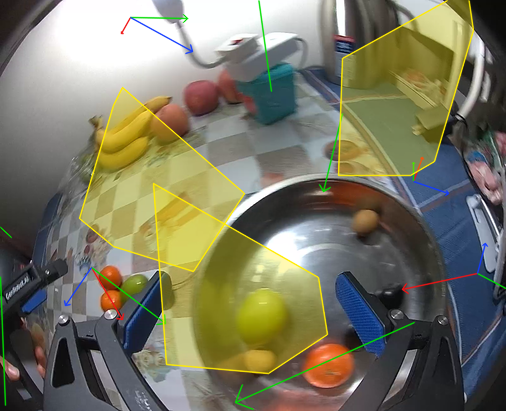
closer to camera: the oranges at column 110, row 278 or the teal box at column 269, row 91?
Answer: The oranges.
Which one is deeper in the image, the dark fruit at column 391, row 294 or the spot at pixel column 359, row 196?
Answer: The spot at pixel column 359, row 196.
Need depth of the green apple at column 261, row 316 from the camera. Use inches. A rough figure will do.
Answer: Roughly 5 inches.
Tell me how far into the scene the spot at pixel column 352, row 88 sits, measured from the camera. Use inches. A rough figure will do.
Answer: Roughly 12 inches.
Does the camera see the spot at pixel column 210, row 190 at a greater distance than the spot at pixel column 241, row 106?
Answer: No.
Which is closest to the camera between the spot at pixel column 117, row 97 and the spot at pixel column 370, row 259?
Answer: The spot at pixel column 370, row 259.
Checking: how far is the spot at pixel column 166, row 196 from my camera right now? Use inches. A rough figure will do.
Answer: Roughly 10 inches.
